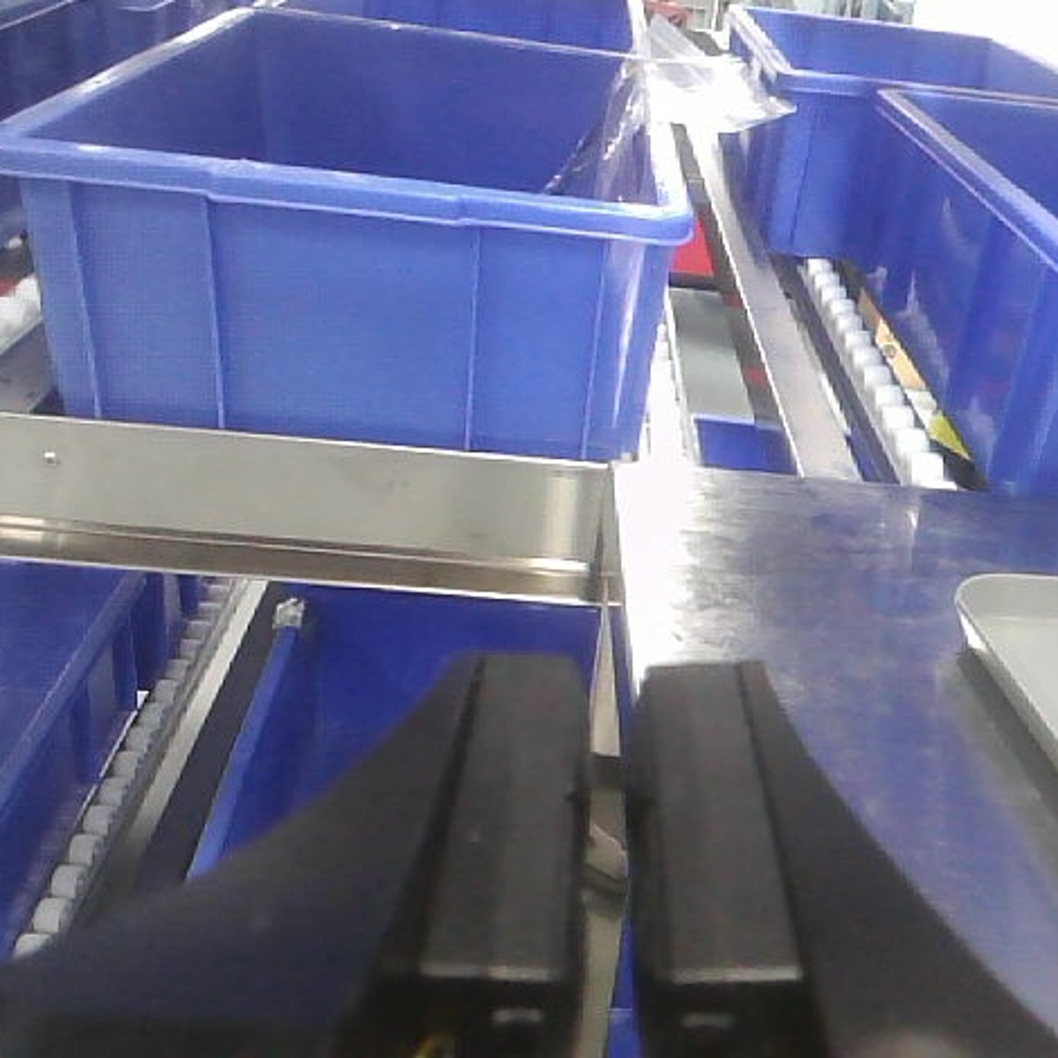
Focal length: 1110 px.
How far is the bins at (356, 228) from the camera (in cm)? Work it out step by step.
Physical size ~ 31.9 cm
Edge pixels: (25, 200), (668, 255)
Apparent size = sqrt((668 - 25)**2 + (255 - 200)**2) = 645 px
Depth = focal length * physical size / apparent size = 1110 * 31.9 / 645 = 54.9 cm
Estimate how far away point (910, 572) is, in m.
0.520
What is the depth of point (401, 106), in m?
0.935
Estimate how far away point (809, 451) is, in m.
0.661
